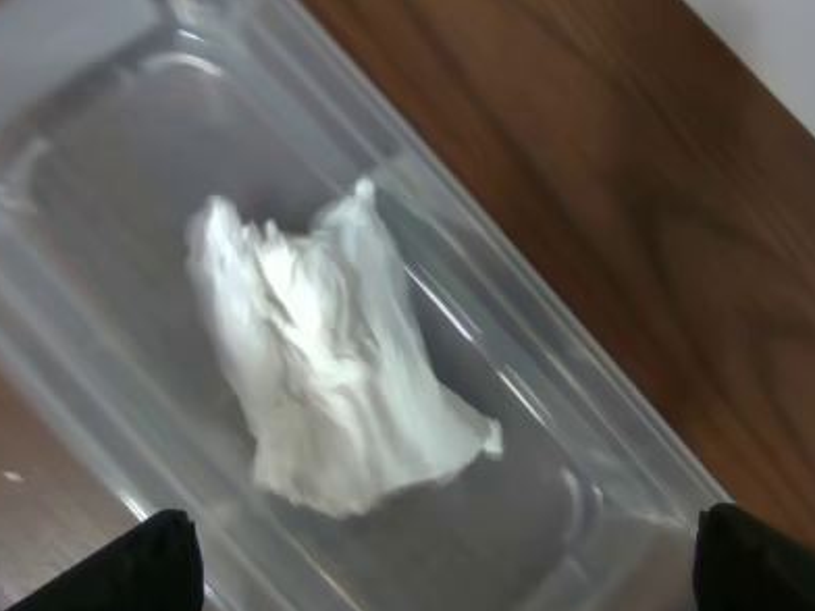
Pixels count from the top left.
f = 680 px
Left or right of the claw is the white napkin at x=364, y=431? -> From what I can see, left.
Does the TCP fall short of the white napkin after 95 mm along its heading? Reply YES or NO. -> YES
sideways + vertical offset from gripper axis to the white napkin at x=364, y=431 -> Go 31 mm left and 96 mm down.
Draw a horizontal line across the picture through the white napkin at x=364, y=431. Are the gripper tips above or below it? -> The gripper tips appear below the white napkin at x=364, y=431 in the picture.
